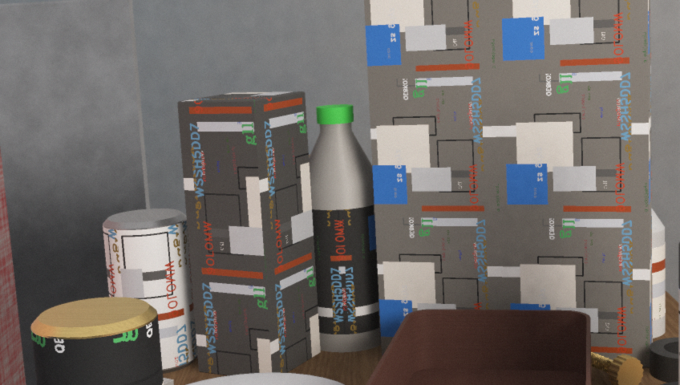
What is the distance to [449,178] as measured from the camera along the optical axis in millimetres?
813

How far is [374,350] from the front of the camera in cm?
86.8

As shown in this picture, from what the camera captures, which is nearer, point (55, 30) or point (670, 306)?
point (670, 306)

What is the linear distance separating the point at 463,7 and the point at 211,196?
234 mm

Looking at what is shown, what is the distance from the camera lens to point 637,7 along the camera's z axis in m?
0.75

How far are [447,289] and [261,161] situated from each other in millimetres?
177

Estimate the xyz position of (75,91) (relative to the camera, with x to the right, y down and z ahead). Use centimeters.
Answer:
(-48.0, -18.3, 194.3)

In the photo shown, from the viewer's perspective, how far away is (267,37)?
137.35 inches

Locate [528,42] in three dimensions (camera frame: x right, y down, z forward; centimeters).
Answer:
(13.7, -10.9, 77.7)

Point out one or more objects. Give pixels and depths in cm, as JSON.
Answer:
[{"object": "box", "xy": [250, 231], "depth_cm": 79.3}, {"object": "bottle", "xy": [344, 235], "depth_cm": 85.3}]

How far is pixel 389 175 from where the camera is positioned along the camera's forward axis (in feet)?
2.71

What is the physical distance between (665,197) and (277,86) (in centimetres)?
127.5

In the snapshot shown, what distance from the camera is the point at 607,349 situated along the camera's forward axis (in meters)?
0.80

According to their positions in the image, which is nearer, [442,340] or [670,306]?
[442,340]

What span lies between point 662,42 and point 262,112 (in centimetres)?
265.2

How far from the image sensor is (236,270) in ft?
2.64

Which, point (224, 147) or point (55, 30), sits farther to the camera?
point (55, 30)

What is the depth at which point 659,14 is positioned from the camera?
10.457ft
